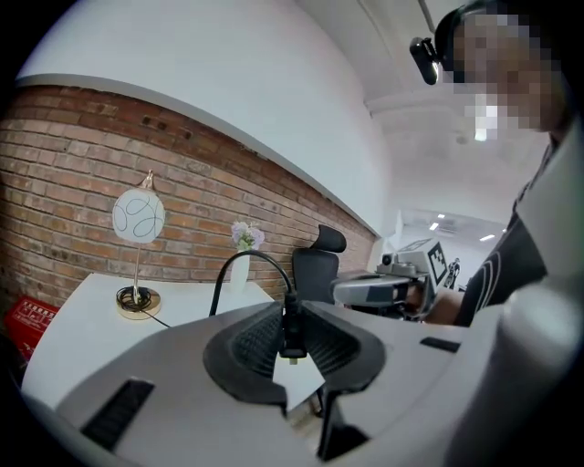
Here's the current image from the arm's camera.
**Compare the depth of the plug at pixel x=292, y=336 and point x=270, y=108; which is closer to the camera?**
The plug at pixel x=292, y=336.

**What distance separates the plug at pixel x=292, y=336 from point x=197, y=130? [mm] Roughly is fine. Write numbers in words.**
Seven hundred forty-four millimetres.

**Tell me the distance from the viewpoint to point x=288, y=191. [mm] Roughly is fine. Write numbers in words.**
Eight hundred forty-eight millimetres.

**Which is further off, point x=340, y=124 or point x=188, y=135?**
Point x=340, y=124.

